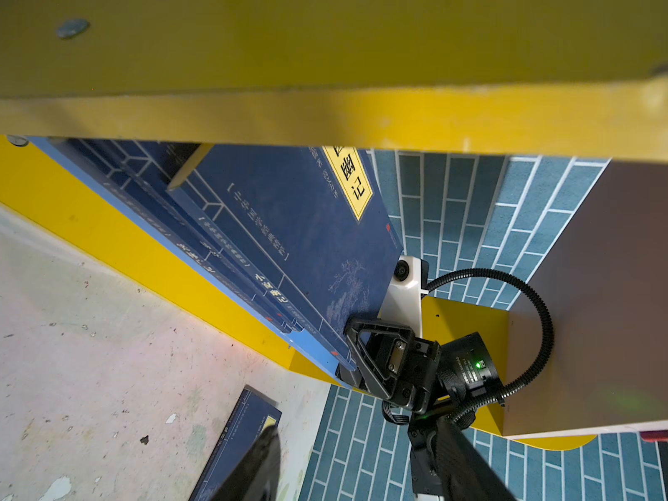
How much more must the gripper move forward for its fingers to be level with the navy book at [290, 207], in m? Looks like 0.077 metres.
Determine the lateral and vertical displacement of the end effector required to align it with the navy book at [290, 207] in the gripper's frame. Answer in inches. In the tool frame, pointing the fingers straight at the navy book at [290, 207] calls for a shift of 1.4 inches left and 1.9 inches up.
